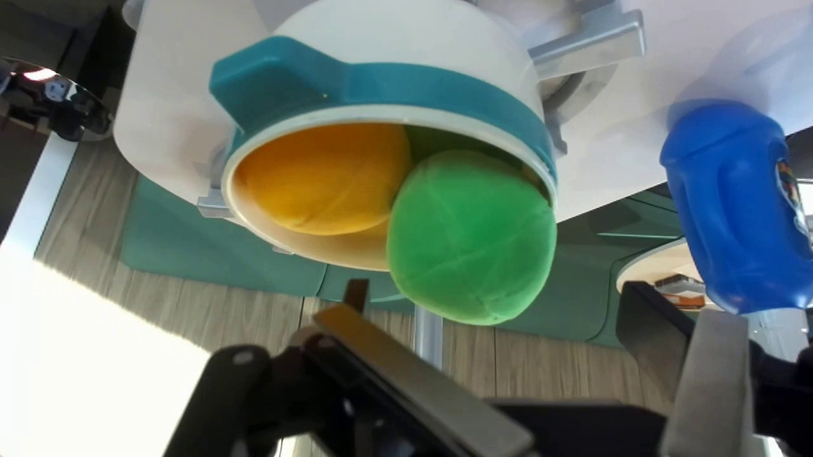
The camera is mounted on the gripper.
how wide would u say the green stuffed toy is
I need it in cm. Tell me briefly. About 5.7 cm, judging by the image.
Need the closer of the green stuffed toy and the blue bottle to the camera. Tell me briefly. Going with the green stuffed toy.
